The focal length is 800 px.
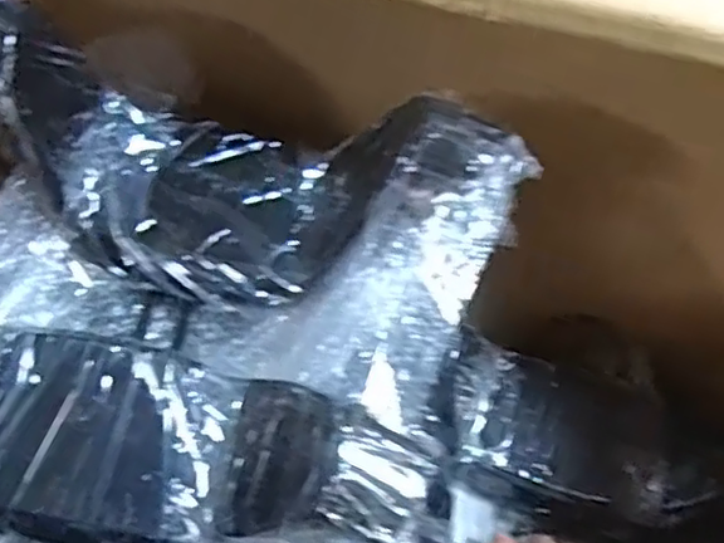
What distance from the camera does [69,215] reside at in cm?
44.5

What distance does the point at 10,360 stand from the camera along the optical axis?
1.308 ft

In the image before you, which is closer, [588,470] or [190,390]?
[190,390]

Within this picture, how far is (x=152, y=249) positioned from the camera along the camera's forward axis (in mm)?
466

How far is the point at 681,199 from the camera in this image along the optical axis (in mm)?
598

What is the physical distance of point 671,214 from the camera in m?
0.616

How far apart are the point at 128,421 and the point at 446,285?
0.630 feet

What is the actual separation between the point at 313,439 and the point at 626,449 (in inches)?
15.22

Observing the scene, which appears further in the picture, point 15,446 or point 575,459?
point 575,459

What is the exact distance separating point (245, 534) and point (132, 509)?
69mm

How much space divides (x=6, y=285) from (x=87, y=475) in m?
0.125

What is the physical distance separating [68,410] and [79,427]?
0.011 metres

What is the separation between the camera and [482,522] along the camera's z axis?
67.0cm

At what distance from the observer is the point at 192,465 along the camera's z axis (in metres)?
0.415

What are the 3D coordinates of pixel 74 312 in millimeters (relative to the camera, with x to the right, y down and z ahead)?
(-179, 25, 472)

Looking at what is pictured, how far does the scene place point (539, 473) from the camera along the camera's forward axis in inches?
25.32

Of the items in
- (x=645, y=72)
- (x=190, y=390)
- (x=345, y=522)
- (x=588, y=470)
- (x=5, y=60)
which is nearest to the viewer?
(x=345, y=522)

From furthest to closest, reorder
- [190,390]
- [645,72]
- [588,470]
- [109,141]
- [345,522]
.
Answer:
[588,470]
[645,72]
[109,141]
[190,390]
[345,522]

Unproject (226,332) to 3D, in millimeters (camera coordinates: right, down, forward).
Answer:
(-87, 39, 491)

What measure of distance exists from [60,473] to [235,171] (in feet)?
0.695

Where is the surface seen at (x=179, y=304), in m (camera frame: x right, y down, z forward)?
(-0.117, 0.021, 0.487)

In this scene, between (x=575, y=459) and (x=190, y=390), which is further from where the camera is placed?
(x=575, y=459)

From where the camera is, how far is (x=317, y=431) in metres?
0.350
